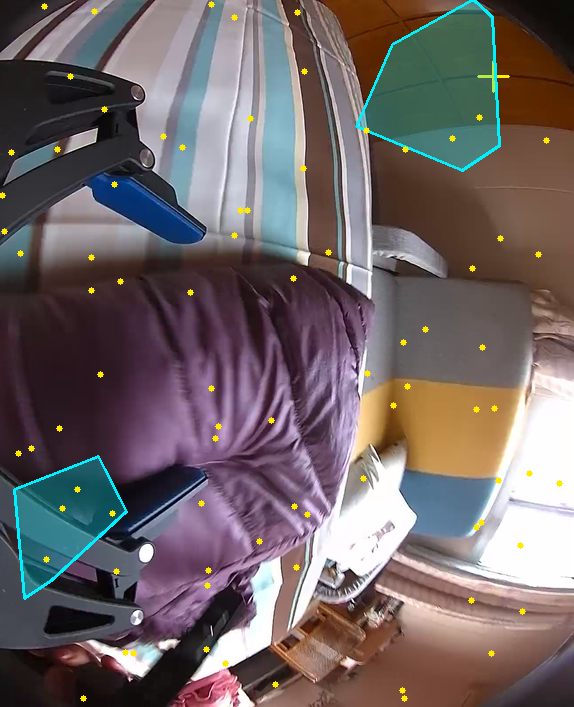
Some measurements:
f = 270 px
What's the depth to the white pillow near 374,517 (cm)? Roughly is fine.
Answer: 61 cm
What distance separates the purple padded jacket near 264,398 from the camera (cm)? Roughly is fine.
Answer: 13 cm
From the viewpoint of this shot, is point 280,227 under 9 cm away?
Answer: No
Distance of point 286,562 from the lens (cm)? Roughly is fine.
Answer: 31 cm
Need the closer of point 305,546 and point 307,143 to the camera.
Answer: Point 307,143
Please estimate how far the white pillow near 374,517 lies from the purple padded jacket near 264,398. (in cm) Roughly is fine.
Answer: 70 cm
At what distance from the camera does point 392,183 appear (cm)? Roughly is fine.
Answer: 115 cm
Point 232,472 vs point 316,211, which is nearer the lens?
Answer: Point 232,472
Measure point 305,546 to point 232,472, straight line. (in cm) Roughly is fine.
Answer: 32 cm
